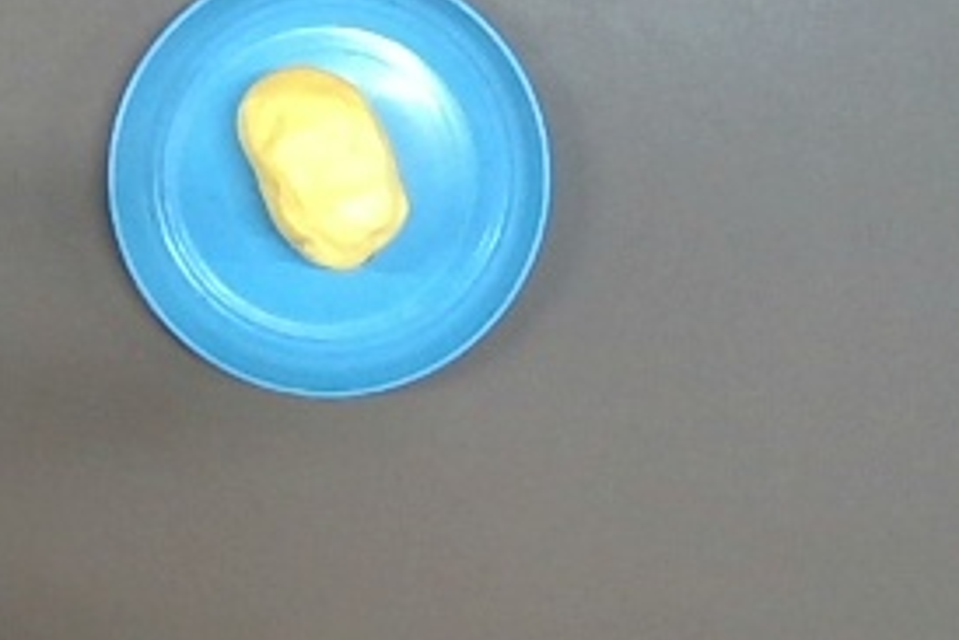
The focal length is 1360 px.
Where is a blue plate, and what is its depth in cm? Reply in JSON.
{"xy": [271, 320], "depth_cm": 62.8}
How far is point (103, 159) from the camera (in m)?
0.63
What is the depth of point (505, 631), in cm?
65.6
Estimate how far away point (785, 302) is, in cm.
62.3
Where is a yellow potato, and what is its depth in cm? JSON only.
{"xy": [320, 148], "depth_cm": 57.0}
